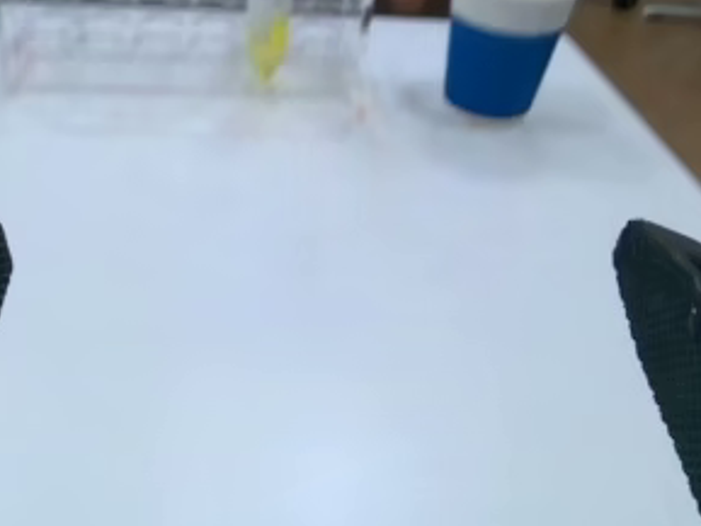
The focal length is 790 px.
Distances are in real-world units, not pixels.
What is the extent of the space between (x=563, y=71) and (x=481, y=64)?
0.442 feet

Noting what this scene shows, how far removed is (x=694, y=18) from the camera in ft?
9.968

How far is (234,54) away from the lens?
1.861 ft

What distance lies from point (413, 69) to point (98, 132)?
0.809 ft

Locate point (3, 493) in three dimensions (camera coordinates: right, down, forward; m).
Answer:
(-0.124, 0.082, 0.266)

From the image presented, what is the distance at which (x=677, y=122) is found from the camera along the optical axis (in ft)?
7.613

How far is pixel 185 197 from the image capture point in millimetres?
430

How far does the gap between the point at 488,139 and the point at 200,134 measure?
186 mm

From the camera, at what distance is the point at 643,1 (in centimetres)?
314.3

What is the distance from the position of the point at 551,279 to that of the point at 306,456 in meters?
0.174

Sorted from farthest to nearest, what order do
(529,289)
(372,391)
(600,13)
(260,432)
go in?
(600,13) → (529,289) → (372,391) → (260,432)

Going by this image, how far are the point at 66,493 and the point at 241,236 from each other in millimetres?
173

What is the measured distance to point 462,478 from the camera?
303mm

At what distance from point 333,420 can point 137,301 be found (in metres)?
0.110

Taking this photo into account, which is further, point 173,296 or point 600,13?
point 600,13

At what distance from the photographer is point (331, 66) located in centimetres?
54.4

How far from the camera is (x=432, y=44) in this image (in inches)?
25.17

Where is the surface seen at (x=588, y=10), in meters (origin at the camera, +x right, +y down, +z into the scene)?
(0.853, -0.920, 3.007)

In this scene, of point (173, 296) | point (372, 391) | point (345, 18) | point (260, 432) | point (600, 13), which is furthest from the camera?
point (600, 13)

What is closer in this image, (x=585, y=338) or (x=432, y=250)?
(x=585, y=338)

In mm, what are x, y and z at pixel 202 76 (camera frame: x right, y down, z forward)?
(-105, -131, 547)

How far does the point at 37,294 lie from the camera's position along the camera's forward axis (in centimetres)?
35.2

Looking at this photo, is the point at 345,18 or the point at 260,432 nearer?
the point at 260,432
